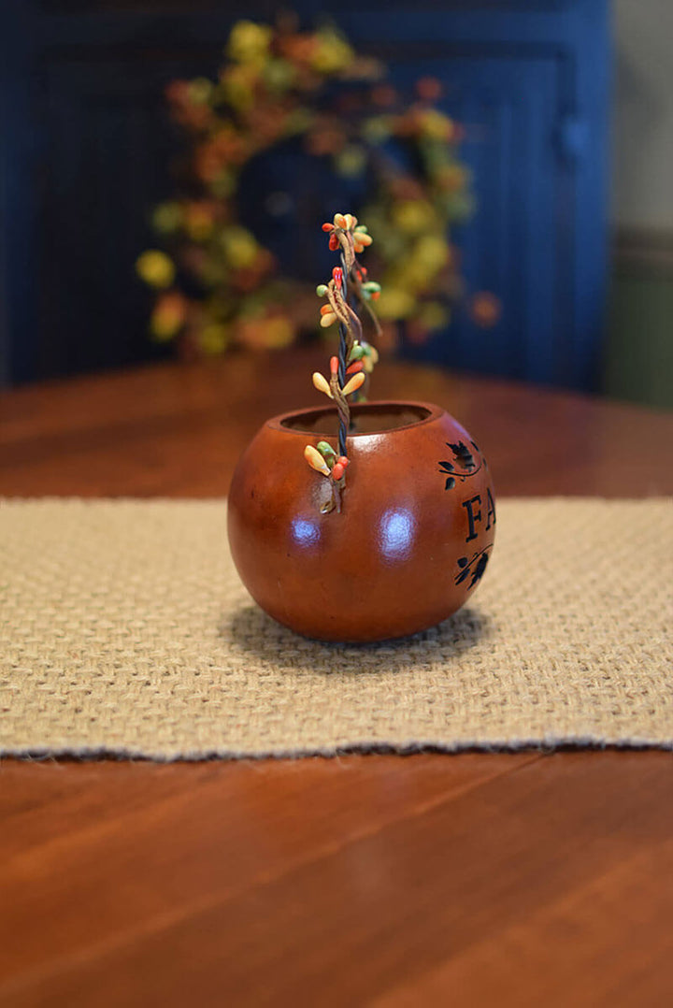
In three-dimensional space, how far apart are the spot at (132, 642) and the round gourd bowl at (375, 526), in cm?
13.9 cm.
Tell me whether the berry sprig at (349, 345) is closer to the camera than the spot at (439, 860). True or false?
False.
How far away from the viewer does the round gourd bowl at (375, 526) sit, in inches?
28.8 in.
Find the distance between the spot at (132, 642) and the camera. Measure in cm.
79.1 cm.
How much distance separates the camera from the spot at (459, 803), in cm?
65.0 cm.
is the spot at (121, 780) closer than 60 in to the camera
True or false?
True.
